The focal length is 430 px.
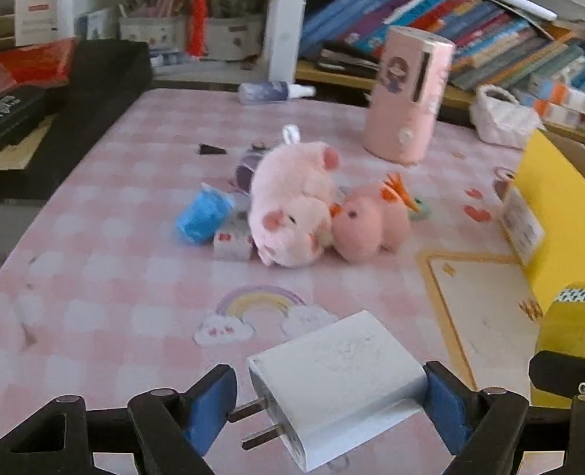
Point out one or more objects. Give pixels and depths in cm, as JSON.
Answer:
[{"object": "blue packet", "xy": [202, 218], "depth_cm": 34.8}, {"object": "white charger", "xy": [338, 389], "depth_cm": 12.3}]

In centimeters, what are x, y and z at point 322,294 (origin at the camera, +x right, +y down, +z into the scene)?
(2.3, 4.3, 32.8)

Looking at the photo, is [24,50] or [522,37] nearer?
[24,50]

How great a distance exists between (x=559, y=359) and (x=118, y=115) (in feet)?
1.899

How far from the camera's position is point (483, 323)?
31.8 centimetres

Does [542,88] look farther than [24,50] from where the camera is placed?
Yes

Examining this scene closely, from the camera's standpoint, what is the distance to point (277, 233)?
0.318m

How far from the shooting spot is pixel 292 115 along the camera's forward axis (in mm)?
609

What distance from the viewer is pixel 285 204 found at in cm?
32.6

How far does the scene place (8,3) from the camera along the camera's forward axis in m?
0.767

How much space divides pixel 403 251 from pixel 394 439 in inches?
7.43

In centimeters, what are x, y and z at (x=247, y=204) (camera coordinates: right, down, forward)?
(-4.3, -3.2, 41.2)

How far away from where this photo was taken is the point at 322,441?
11.5 centimetres

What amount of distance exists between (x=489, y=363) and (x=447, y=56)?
349 millimetres

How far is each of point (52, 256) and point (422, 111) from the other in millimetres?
421

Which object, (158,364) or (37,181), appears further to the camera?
(37,181)

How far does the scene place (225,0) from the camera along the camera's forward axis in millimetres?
758

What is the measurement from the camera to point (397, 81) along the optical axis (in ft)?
1.544
